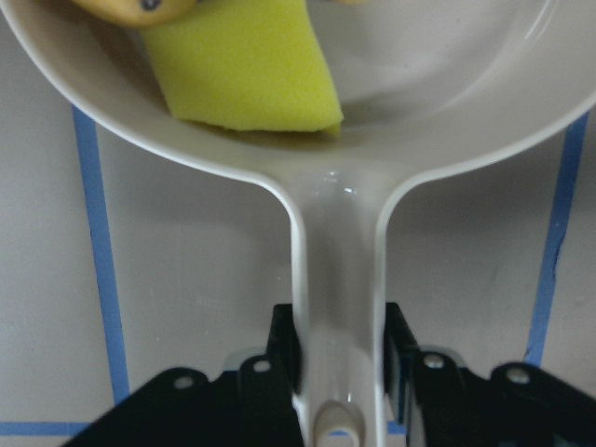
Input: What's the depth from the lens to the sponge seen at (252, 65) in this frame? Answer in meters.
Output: 0.183
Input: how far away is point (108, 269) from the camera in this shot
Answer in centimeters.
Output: 23.0
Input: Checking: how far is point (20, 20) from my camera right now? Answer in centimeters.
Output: 12.8
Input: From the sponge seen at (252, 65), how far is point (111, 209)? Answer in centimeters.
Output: 10.3
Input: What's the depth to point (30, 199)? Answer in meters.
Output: 0.218
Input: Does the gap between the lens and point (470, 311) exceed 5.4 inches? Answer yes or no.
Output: yes
